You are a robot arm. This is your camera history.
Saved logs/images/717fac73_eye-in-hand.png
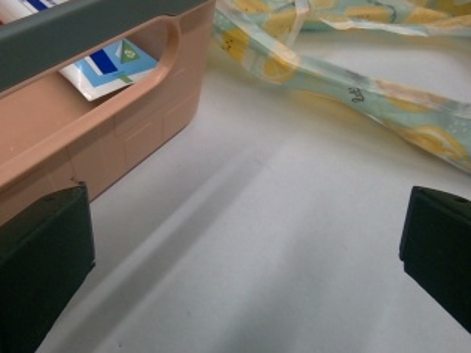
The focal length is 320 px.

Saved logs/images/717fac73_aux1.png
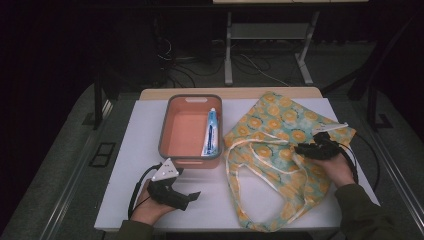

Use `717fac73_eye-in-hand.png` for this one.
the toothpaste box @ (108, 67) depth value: 0.175 meters.
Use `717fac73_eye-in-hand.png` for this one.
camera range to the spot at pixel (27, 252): 0.058 meters.
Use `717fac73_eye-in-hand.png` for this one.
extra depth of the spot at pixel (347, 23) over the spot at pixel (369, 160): 0.065 meters.
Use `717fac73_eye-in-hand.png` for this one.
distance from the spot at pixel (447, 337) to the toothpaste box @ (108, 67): 0.207 meters.
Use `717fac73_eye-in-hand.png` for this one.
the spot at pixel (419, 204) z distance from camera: 0.085 meters.
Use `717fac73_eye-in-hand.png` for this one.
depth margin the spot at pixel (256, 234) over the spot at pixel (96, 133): 0.036 meters.
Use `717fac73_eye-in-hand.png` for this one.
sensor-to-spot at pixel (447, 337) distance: 0.139 meters.
